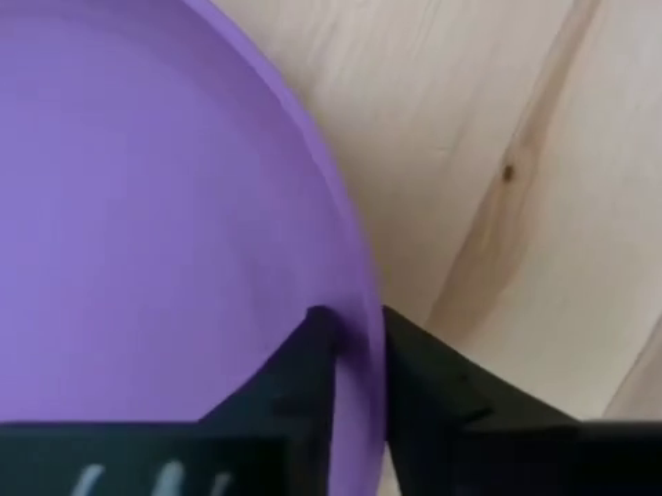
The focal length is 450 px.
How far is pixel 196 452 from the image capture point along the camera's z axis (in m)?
0.034

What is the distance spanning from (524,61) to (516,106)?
10mm

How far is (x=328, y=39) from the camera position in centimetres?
10.6

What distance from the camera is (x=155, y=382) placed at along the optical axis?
11.4 centimetres

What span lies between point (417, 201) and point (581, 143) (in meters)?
0.039

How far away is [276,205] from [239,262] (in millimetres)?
17

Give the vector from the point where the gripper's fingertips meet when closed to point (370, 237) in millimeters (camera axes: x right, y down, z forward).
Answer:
(6, -23, 2)

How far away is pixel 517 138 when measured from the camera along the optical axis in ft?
0.347

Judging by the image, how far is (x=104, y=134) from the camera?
0.101 m

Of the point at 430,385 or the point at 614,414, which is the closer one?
the point at 430,385

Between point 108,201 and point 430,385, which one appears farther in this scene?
point 108,201

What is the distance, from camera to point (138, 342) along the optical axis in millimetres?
112

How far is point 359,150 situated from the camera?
10.9 cm

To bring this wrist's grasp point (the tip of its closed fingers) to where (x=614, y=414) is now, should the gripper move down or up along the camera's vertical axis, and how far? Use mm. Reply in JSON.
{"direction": "down", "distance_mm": 21}

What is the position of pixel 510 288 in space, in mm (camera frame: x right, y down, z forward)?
(44, 10, 111)

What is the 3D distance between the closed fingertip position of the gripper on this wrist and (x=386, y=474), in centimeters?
4.3

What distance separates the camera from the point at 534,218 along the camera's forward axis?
4.25 inches

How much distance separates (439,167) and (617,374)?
0.218 feet

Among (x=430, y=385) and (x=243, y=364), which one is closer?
(x=430, y=385)

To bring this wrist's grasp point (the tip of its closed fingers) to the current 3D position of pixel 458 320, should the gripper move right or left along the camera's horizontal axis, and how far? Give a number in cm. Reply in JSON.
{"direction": "right", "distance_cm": 2.8}

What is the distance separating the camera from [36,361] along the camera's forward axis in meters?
0.116

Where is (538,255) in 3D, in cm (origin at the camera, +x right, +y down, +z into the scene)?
(4.9, 0.2, 10.9)

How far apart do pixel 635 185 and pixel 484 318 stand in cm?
4.5

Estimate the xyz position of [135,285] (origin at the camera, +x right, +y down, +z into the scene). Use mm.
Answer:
(-49, 10, 109)

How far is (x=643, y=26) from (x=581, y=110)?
0.021 m
